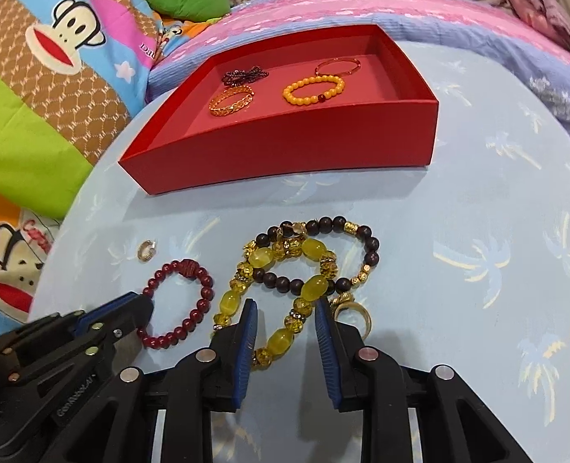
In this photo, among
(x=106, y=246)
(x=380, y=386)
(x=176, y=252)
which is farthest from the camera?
(x=106, y=246)

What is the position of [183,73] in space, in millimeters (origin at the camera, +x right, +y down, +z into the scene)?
(-216, -339, 440)

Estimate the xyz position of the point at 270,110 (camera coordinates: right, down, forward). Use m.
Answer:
(-0.015, -0.124, 0.241)

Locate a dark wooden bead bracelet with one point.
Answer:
(326, 225)

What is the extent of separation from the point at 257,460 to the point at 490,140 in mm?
267

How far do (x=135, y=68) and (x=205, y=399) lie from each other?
24.68 inches

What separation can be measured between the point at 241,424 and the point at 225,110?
11.20 inches

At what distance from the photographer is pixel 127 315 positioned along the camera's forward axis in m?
0.125

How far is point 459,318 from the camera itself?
3.93 inches

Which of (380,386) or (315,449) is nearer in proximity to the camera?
(380,386)

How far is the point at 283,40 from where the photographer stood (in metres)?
0.277

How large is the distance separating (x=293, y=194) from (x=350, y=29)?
26.4 centimetres

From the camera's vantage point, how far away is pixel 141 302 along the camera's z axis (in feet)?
0.462

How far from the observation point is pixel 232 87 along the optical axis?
1.028 feet

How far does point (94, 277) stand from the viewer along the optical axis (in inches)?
7.51

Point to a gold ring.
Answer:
(350,315)

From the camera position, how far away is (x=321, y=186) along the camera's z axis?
0.168 meters

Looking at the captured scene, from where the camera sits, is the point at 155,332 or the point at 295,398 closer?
the point at 295,398

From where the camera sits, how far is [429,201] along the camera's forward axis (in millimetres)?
138
